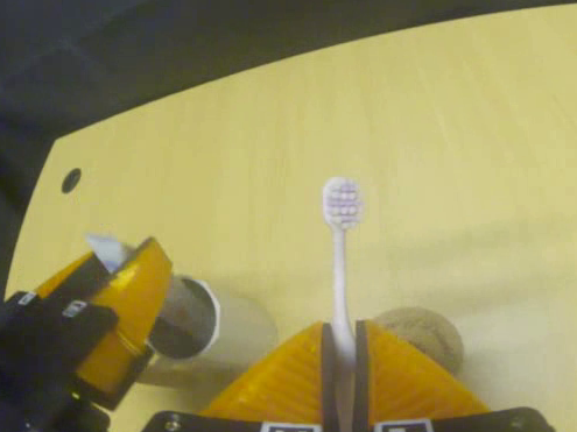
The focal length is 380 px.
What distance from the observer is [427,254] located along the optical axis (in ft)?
1.04

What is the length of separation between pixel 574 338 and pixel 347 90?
411 mm

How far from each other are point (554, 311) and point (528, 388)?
7.6cm

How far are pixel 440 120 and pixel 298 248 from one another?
22.0cm

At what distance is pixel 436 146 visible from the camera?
0.36m

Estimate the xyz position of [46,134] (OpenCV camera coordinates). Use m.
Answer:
(-0.594, -0.193, 0.747)

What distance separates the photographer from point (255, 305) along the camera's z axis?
342 mm

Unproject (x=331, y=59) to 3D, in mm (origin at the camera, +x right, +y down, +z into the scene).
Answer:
(58, -256, 496)

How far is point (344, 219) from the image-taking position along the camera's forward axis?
16.7cm

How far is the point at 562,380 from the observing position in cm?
21.3

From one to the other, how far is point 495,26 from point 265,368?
21.66 inches

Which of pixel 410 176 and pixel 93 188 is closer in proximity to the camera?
pixel 410 176

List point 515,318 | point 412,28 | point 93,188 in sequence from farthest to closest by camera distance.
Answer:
1. point 93,188
2. point 412,28
3. point 515,318

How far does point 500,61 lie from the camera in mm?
376

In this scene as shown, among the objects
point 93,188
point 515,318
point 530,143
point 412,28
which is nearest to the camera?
point 515,318

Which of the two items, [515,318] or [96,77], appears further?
[96,77]

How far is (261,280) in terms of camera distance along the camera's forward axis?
0.37m

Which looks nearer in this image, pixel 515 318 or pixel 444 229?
pixel 515 318

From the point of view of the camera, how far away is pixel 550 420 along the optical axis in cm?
20.1

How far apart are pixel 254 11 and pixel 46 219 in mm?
551

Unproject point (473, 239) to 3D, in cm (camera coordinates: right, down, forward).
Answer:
(16.2, 2.7, 30.2)

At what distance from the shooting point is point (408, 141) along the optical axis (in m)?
0.38

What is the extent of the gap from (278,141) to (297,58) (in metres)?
0.19
